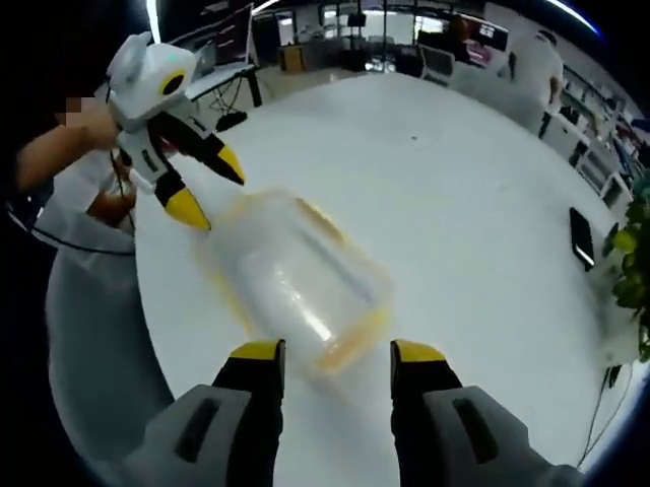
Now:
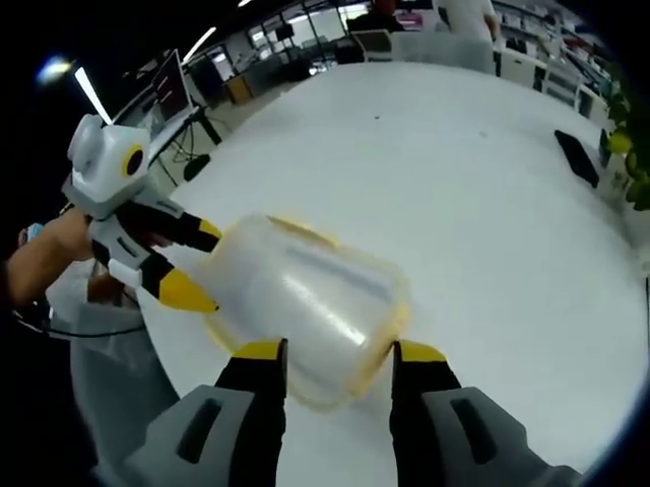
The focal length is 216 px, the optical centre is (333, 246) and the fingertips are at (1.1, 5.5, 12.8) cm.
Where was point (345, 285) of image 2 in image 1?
[342, 277]
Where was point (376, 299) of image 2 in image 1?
[363, 298]
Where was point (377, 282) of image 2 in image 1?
[367, 286]
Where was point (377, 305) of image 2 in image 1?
[360, 305]
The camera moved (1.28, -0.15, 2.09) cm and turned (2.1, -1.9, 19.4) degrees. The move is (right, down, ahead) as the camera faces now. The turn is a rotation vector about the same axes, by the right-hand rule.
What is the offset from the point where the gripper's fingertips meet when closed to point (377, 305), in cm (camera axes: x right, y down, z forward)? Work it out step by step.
Same point in image 1: (360, 305)
Lens distortion: too large to triangulate
Depth by eye ≈ 18.1 cm
Right of the camera ≈ 3.8 cm
Down from the camera ≈ 5.2 cm
Offset = (right, down, depth) - fingertips = (3.8, 5.2, 18.1) - (1.1, 5.5, 12.8) = (2.7, -0.3, 5.3) cm
If I closed now, would that point be between the fingertips? no
